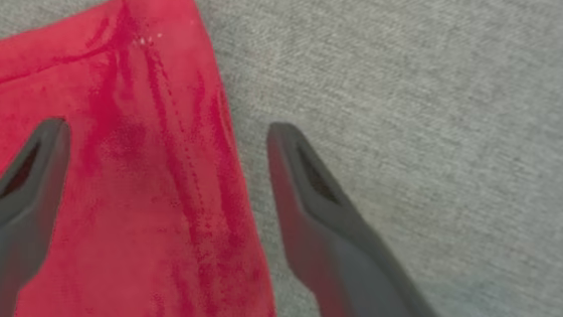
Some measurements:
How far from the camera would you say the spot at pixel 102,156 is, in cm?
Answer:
about 12.9 cm
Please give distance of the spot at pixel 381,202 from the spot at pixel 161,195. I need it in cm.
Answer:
about 5.7 cm
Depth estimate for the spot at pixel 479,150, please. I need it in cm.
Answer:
about 14.3 cm
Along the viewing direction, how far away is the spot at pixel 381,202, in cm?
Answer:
about 14.2 cm
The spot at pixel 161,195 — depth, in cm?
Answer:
about 13.4 cm
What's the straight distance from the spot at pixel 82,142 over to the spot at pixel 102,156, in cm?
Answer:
about 0.7 cm
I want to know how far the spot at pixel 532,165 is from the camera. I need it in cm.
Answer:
about 14.5 cm
